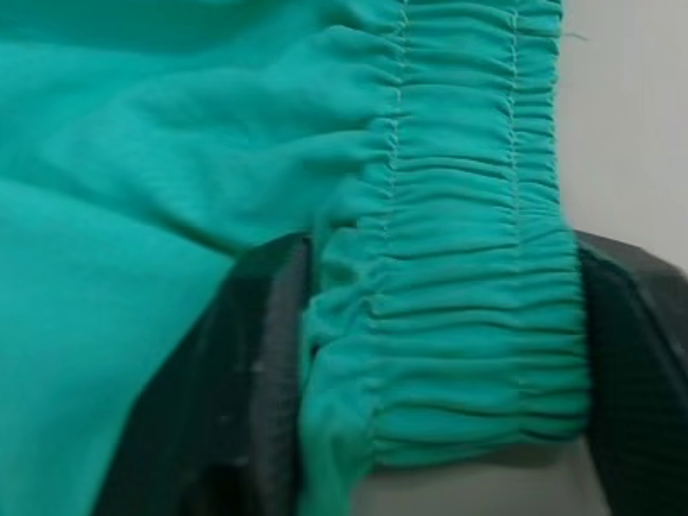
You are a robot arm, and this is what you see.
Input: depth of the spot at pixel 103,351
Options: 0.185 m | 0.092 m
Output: 0.092 m
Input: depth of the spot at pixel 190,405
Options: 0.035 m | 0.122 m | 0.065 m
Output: 0.065 m
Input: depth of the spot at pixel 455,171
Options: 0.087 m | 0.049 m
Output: 0.087 m
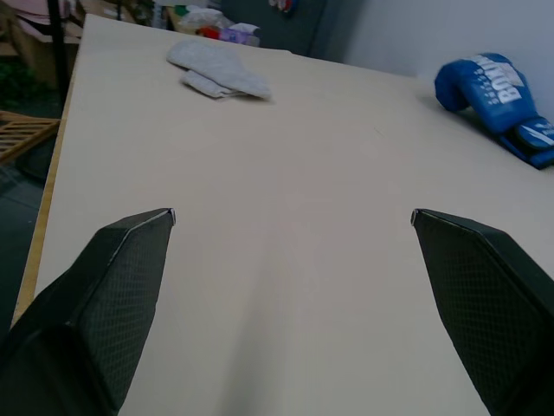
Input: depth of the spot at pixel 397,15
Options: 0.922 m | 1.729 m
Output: 0.922 m
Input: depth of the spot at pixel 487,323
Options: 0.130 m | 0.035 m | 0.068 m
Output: 0.068 m
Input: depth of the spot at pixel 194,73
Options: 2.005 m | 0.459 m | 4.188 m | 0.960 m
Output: 0.459 m
